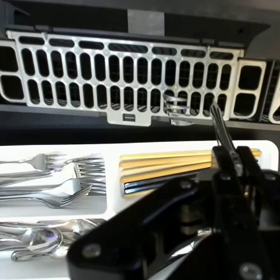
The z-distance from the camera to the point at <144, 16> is 38.0 centimetres.
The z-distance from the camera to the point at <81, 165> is 41.8 centimetres.
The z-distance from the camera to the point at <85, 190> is 42.5 centimetres.
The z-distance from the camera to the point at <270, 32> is 18.4 centimetres.
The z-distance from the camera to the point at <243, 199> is 9.9 centimetres.
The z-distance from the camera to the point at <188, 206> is 11.6 centimetres.
